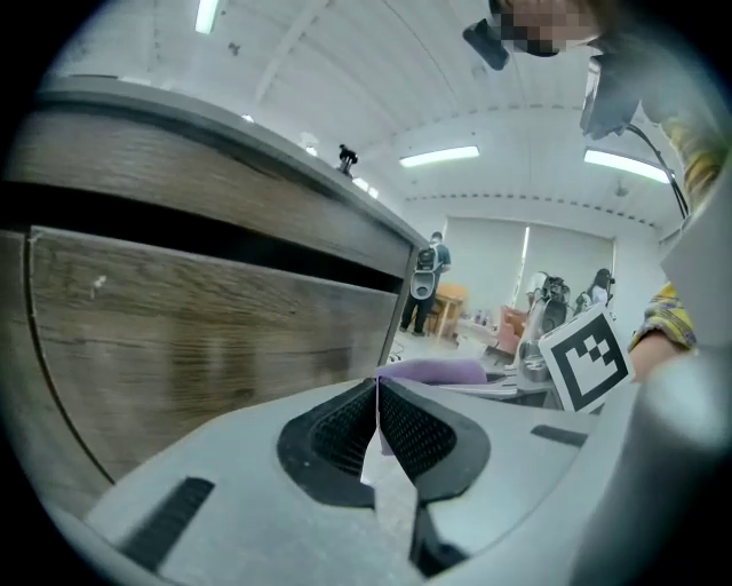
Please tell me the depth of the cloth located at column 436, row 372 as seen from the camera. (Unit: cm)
Roughly 16.6 cm.
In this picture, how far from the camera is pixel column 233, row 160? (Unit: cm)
The camera is 7.6 cm from pixel column 233, row 160.
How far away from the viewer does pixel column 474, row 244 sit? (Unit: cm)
Around 314.0 cm.
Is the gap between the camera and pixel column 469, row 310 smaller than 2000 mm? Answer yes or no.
No.
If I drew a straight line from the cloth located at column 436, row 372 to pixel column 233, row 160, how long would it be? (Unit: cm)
Close to 24.5 cm.
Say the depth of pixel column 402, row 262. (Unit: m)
0.232 m from the camera.
